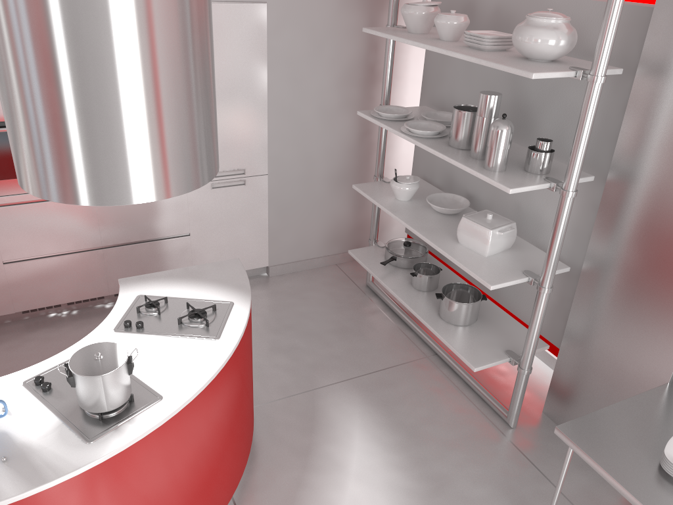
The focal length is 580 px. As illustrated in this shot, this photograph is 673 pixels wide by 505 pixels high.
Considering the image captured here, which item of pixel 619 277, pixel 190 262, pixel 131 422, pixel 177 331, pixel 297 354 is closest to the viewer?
pixel 131 422

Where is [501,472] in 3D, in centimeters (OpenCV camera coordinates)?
(85, 114, 301)

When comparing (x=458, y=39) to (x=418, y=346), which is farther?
(x=418, y=346)

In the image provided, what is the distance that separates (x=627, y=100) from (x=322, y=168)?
7.59 feet

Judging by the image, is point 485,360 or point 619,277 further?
point 485,360

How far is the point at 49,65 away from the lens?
153 cm

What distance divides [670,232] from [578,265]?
0.62m

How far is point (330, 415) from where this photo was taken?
10.9ft

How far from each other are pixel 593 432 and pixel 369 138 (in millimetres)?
2843

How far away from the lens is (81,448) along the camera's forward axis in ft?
6.20

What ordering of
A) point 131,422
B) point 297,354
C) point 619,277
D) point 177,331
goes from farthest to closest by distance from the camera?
1. point 297,354
2. point 619,277
3. point 177,331
4. point 131,422

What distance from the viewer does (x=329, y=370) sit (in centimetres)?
368

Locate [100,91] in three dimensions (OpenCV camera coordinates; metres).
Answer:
(-0.63, -0.43, 1.57)

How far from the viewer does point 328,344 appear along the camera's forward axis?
3.91 metres

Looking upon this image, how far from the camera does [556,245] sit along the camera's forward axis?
2.77 m

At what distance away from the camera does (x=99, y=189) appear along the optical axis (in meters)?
1.69

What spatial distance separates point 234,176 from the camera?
4182 mm

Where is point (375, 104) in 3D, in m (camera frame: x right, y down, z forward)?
(0.30, -1.13, 4.44)

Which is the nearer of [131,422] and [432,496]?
[131,422]

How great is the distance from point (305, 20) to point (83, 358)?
111 inches

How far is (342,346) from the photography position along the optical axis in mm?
3909

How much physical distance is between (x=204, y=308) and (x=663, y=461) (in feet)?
6.31

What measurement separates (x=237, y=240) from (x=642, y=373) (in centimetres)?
283
